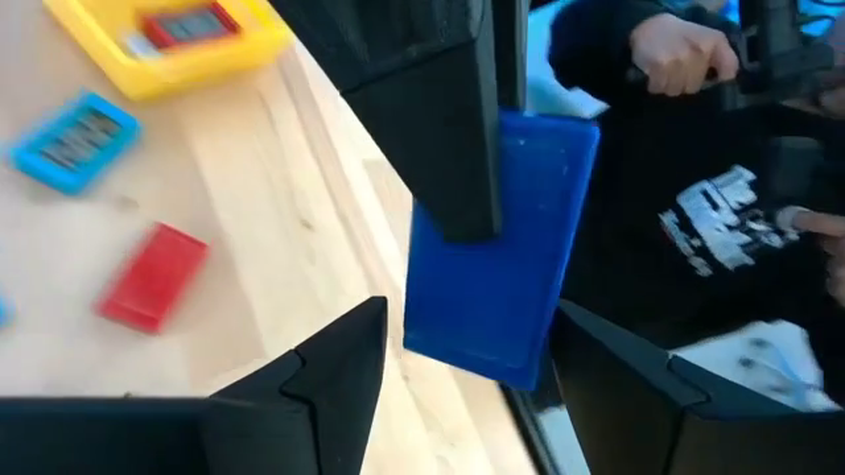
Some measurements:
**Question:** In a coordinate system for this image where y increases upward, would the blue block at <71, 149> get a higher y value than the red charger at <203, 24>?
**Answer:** no

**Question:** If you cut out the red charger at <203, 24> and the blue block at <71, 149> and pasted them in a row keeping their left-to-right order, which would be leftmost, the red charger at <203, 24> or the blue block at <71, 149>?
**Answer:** the blue block

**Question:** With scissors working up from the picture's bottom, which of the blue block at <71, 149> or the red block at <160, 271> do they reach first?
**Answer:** the red block

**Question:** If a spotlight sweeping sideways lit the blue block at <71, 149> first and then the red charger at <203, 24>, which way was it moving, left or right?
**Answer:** right

